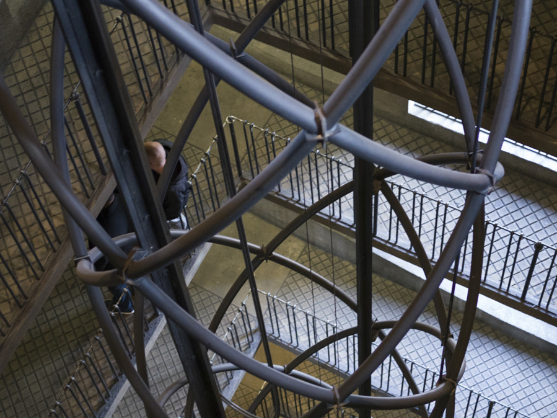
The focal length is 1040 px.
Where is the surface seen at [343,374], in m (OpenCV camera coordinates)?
(0.46, 1.17, 7.34)

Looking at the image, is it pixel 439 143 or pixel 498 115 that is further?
pixel 439 143

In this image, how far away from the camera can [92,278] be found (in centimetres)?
217

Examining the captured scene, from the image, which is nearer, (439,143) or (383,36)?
(383,36)

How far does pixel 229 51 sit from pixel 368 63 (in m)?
0.90

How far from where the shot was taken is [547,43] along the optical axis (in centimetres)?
600

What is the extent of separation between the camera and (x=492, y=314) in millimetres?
7763

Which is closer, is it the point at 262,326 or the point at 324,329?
the point at 262,326

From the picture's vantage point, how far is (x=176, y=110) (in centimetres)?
809

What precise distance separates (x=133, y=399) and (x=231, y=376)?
72 centimetres

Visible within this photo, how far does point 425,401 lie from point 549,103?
11.5ft

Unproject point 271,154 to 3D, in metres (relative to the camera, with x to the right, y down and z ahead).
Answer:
(-0.05, -0.36, 6.99)

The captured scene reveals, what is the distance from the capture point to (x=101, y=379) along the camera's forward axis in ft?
21.4

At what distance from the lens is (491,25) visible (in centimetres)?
186

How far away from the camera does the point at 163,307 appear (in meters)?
2.22

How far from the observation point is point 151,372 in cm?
764

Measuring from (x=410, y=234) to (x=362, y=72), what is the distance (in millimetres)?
1871

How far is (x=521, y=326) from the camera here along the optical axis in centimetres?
767

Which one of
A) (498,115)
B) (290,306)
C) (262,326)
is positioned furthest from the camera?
(290,306)

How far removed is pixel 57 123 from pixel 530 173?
5.16 metres

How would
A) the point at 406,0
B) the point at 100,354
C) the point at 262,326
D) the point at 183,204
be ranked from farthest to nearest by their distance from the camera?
the point at 100,354
the point at 183,204
the point at 262,326
the point at 406,0

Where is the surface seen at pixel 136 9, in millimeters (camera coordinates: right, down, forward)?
(-202, -286, 1505)

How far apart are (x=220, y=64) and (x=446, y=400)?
4.95ft
